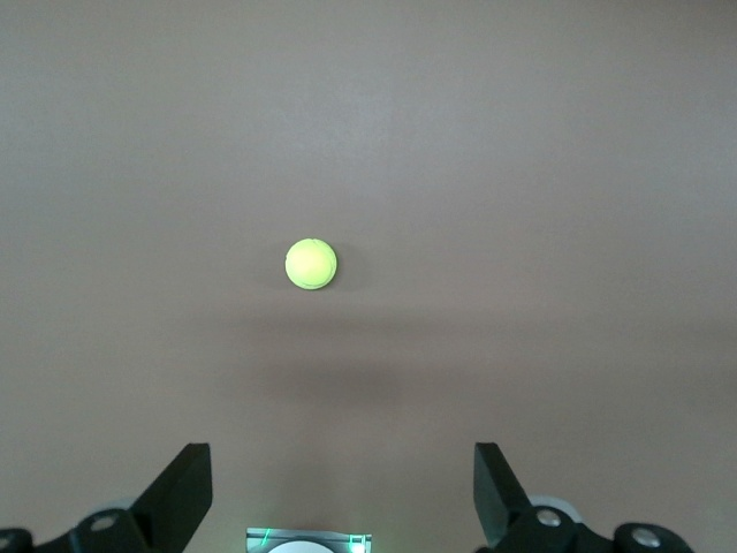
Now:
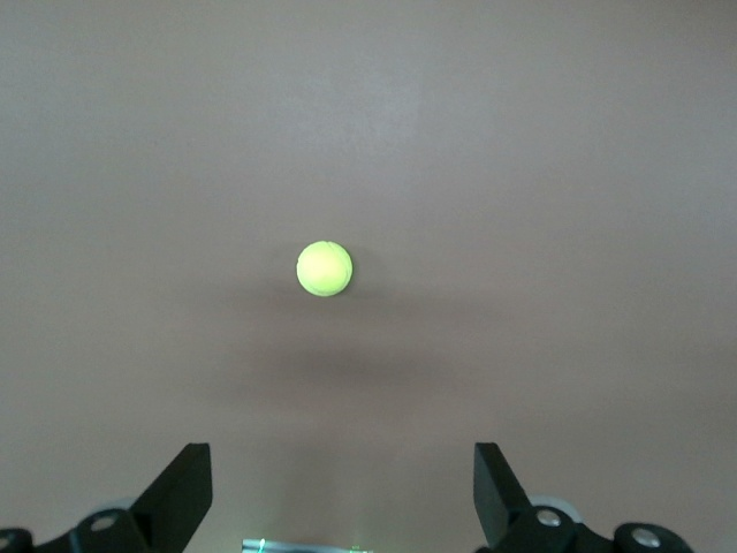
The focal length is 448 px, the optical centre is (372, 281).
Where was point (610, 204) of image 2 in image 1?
[572, 194]
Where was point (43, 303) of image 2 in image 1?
[49, 308]
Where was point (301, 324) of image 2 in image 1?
[291, 318]
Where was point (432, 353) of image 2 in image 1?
[415, 340]
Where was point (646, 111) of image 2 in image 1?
[599, 107]
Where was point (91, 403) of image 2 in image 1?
[97, 402]
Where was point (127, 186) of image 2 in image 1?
[125, 195]
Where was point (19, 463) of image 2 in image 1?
[29, 463]
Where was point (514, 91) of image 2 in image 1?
[477, 94]
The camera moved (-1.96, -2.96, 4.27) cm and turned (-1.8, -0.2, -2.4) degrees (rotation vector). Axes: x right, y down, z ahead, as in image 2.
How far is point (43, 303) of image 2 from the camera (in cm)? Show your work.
Same point in image 1: (49, 308)
Lens distortion: small
With the camera's turn undone = (49, 308) rotated by (1.8, 0.2, 2.4) degrees = (51, 280)
Disparity in y = 280 - 303 = -23 px
Pixels from centre = 280 - 281 = -1 px
Depth = (focal length * move down - pixels from centre * move ahead) / disparity = (448 * (-2.96) - (-1) * 4.27) / (-23) = (-1326.08 - (-4.27)) / (-23) = -1321.81 / (-23) = 57.5 cm
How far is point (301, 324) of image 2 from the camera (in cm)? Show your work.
Same point in image 1: (291, 318)
Lens distortion: small
With the camera's turn undone = (291, 318) rotated by (1.8, 0.2, 2.4) degrees = (292, 300)
Disparity in y = 300 - 324 = -24 px
Pixels from centre = 300 - 281 = 19 px
Depth = (focal length * move down - pixels from centre * move ahead) / disparity = (448 * (-2.96) - 19 * 4.27) / (-24) = (-1326.08 - 81.13) / (-24) = -1407.21 / (-24) = 58.6 cm
